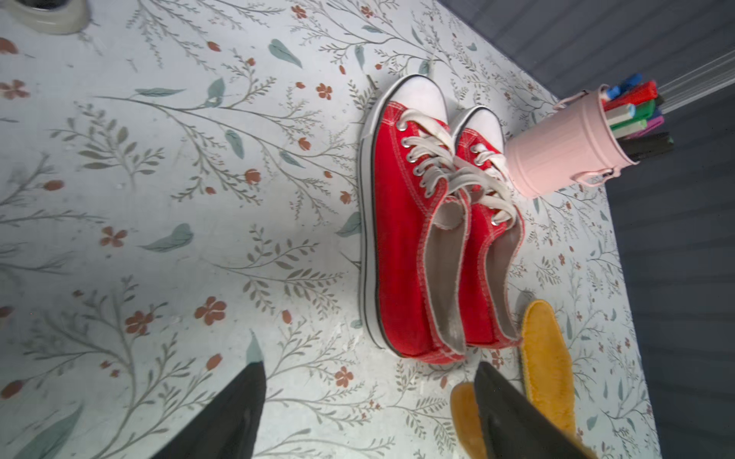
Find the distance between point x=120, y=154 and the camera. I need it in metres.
approx. 0.161 m
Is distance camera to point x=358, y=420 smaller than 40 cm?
yep
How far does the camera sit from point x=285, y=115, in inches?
approx. 8.7 in
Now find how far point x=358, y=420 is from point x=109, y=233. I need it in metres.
approx. 0.201 m
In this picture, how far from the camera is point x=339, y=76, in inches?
approx. 10.3 in
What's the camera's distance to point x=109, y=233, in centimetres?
approx. 15.1 cm
